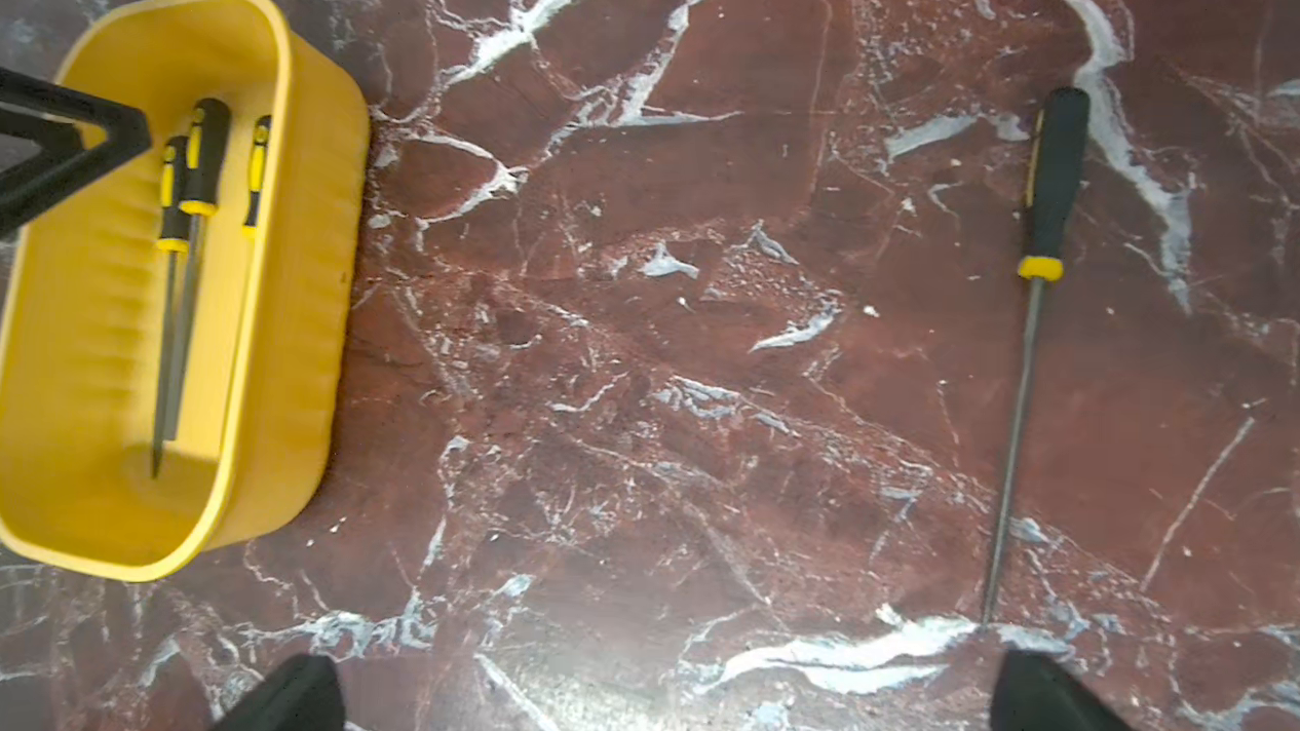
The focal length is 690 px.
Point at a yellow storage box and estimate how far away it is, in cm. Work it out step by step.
Location: (80, 511)
Edge pixels: (17, 252), (347, 314)
Apparent size = √((347 − 17)² + (314 − 252)²) = 336 px
Physical size ≈ 17.1 cm
Depth = focal length × physical size / apparent size = 690 × 17.1 / 336 = 35.1 cm
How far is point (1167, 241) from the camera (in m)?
0.232
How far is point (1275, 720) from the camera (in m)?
0.204
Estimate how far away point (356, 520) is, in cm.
32.7
